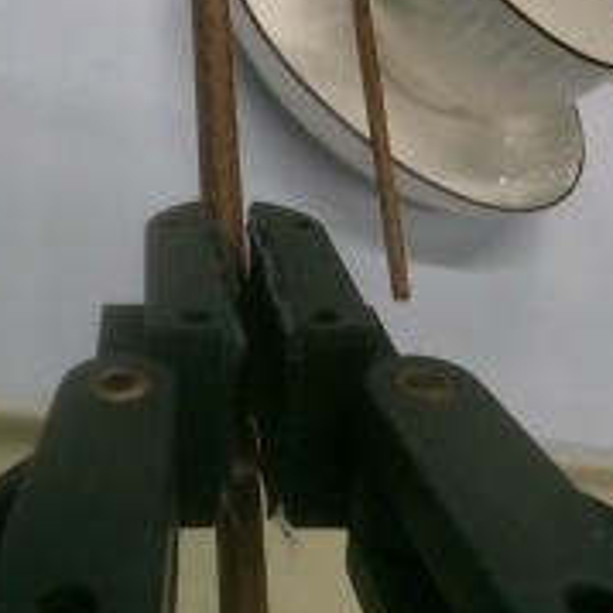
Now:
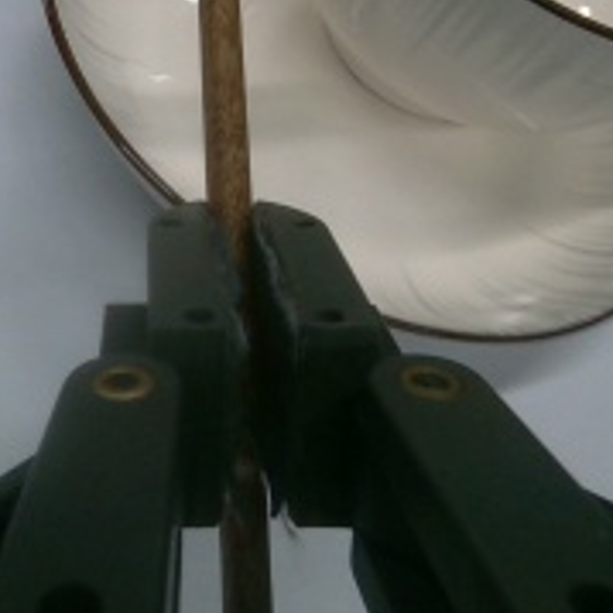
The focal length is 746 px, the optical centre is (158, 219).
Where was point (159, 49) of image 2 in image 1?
[264, 12]
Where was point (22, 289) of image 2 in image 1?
[169, 111]
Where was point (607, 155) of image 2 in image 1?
[531, 151]
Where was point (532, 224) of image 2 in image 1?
[478, 179]
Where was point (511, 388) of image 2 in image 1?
[452, 267]
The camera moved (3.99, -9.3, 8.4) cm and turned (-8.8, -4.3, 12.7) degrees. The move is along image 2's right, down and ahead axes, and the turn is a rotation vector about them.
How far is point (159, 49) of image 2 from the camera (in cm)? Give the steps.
Match in image 1: (264, 12)
Lens distortion: small
Corrected for the turn = (264, 12) rotated by (8.8, 4.3, -12.7) degrees = (264, -147)
Disparity in y = -147 - 49 = -196 px
Pixels from centre = -147 - 219 = -366 px
Depth = (focal length * move down - pixels from centre * move ahead) / disparity = (746 * (-9.3) - (-366) * 8.4) / (-196) = (-6937.8 - (-3074.4)) / (-196) = -3863.4 / (-196) = 19.7 cm
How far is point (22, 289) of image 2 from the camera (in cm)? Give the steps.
Match in image 1: (169, 111)
Lens distortion: small
Corrected for the turn = (169, 111) rotated by (8.8, 4.3, -12.7) degrees = (188, -15)
Disparity in y = -15 - 289 = -304 px
Pixels from centre = -15 - 219 = -234 px
Depth = (focal length * move down - pixels from centre * move ahead) / disparity = (746 * (-9.3) - (-234) * 8.4) / (-304) = (-6937.8 - (-1965.6)) / (-304) = -4972.2 / (-304) = 16.4 cm
